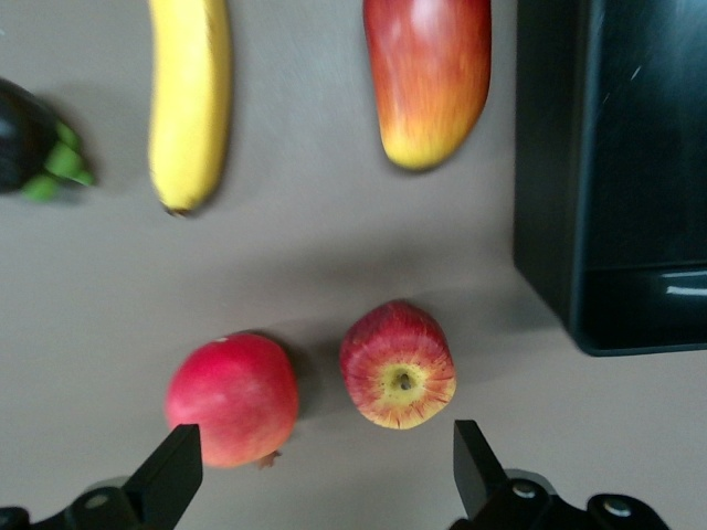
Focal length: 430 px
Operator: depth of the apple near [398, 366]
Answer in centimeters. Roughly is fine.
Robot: Roughly 23 centimeters from the viewpoint.
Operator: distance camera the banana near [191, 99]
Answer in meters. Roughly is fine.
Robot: Close to 0.22 meters.
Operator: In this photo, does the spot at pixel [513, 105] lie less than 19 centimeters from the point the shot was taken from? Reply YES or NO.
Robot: NO
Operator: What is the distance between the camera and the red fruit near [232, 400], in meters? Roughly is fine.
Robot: Its depth is about 0.23 meters.
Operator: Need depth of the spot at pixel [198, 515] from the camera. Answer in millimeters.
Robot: Depth: 333 millimeters.
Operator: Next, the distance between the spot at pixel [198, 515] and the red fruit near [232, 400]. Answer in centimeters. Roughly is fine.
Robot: ~17 centimeters
